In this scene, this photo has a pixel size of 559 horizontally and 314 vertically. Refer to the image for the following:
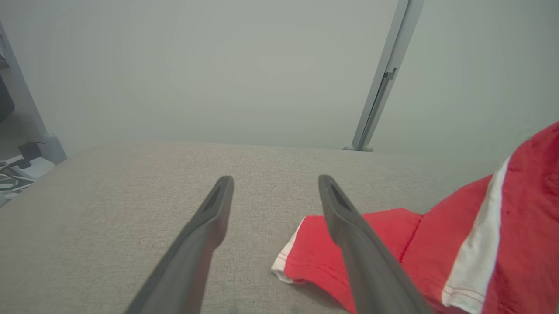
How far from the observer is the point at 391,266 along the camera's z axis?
0.061 m

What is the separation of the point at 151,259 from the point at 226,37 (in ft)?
1.768

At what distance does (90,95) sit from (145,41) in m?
0.225

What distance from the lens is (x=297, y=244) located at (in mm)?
211

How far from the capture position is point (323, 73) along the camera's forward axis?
24.25 inches

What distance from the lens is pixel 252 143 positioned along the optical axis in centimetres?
71.3

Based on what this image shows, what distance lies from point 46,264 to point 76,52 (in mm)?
578

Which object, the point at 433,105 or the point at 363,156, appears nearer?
the point at 363,156

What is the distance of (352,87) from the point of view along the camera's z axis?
64.8cm

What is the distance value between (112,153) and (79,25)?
0.389 m

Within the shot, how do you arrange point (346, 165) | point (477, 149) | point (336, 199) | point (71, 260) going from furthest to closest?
point (477, 149), point (346, 165), point (71, 260), point (336, 199)

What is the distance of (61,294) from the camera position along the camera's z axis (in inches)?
6.46

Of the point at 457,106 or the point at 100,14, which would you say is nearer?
the point at 100,14

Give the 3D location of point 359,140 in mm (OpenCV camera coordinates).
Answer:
(287, -95, 766)

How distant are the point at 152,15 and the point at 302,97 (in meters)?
0.431

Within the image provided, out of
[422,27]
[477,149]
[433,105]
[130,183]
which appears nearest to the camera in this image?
[130,183]

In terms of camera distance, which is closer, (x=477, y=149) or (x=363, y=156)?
(x=363, y=156)

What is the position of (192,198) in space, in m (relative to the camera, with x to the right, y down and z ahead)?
(-0.109, 0.040, 0.268)

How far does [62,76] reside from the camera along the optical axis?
0.534 meters

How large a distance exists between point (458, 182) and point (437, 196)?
90 mm

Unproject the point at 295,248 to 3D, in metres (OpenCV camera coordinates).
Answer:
(0.016, 0.079, 0.207)

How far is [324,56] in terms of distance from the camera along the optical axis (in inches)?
23.27

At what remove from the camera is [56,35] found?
0.481 metres
